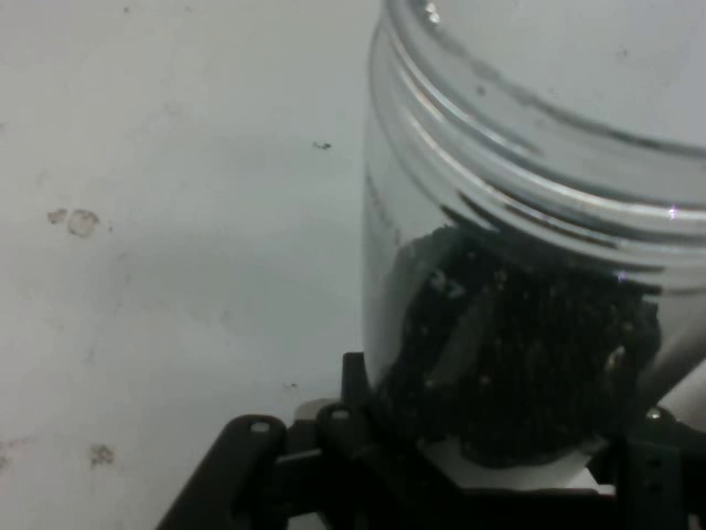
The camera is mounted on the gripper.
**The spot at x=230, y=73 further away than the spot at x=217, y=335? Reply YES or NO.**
YES.

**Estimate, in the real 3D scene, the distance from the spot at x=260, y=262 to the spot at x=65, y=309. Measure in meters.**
0.072

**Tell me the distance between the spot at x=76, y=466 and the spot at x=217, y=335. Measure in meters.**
0.062

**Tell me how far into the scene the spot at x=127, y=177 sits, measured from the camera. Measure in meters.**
0.277

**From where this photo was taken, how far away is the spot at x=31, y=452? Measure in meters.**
0.220

